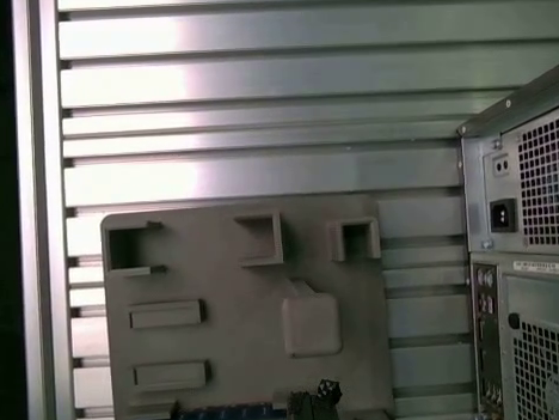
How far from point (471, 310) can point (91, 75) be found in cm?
36.1

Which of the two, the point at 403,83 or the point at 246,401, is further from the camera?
the point at 403,83

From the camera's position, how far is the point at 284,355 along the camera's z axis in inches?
14.38

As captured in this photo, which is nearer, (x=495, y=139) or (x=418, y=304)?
(x=495, y=139)

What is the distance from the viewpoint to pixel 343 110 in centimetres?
38.7

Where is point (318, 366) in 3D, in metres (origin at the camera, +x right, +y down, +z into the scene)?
(0.030, 0.123, 0.365)

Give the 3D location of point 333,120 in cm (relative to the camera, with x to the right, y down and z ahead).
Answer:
(4.4, -7.3, 38.6)

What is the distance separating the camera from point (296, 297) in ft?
0.769

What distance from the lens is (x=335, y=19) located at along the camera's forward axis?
1.284 feet

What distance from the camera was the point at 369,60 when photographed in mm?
390

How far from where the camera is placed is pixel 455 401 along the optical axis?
1.219ft

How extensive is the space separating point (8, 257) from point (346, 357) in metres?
1.101

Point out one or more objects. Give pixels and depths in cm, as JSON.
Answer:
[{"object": "flat grey plastic tray", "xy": [222, 342], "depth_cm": 36.4}]

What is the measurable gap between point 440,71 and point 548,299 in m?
0.208

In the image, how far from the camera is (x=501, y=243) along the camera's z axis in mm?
344

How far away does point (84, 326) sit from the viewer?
1.217ft

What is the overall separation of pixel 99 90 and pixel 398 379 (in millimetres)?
335
